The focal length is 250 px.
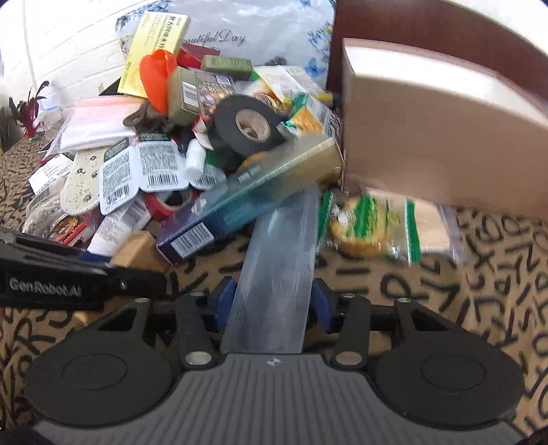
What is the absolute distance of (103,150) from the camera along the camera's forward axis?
21.9 cm

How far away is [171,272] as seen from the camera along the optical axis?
17.5 cm

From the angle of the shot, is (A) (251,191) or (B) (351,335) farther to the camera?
(A) (251,191)

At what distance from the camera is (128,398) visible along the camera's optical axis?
0.124 ft

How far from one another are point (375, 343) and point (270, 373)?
98 mm

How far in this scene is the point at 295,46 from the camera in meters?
0.36

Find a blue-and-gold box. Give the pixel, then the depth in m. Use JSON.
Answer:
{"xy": [253, 202], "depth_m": 0.169}

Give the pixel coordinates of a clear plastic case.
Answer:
(277, 269)

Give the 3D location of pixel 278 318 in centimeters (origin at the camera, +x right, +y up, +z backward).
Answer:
(0.1, -3.9, -10.3)

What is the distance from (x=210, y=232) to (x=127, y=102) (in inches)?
8.49

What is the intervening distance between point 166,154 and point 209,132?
0.140 feet

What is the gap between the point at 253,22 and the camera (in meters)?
0.34

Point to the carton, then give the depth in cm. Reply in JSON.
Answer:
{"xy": [139, 250], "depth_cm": 15.4}

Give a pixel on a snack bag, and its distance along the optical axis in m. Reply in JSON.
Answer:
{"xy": [379, 223], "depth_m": 0.174}

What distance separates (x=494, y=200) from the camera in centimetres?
19.0

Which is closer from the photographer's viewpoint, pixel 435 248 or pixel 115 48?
pixel 435 248

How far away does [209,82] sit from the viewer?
0.24 meters

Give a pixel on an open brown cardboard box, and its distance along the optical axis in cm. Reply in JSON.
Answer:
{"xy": [427, 144], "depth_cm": 17.3}

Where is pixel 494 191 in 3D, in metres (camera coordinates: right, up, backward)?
(0.216, 0.034, -0.182)

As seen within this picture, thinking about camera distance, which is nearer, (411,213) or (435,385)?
(435,385)

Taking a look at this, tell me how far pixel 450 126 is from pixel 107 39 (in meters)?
0.72

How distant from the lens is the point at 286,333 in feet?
0.33
